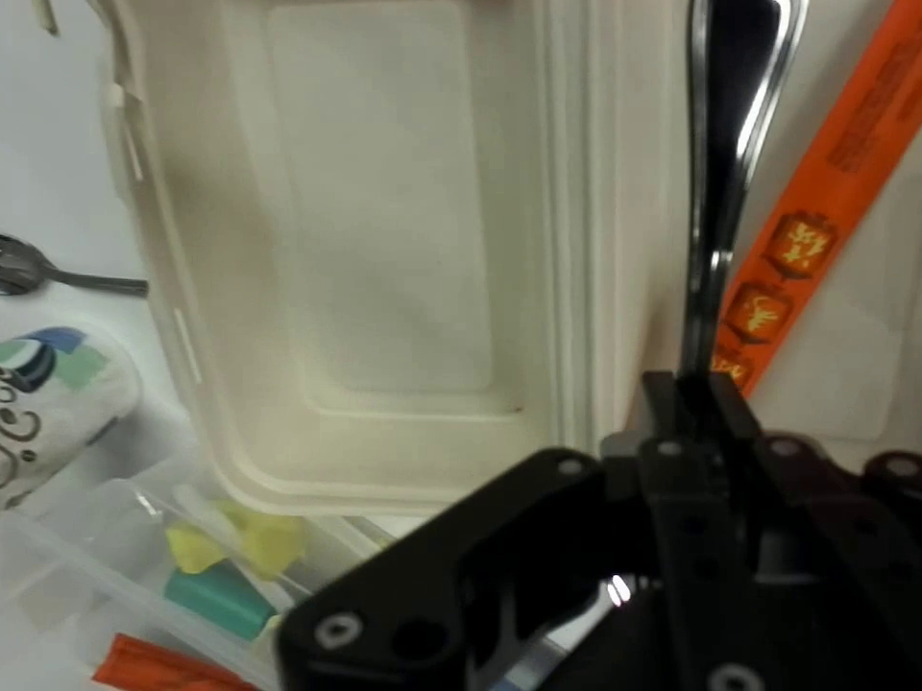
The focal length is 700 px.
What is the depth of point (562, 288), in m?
0.259
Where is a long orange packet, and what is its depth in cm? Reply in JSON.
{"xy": [851, 163], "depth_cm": 22.5}
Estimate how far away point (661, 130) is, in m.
0.250
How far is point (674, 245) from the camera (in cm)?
26.9
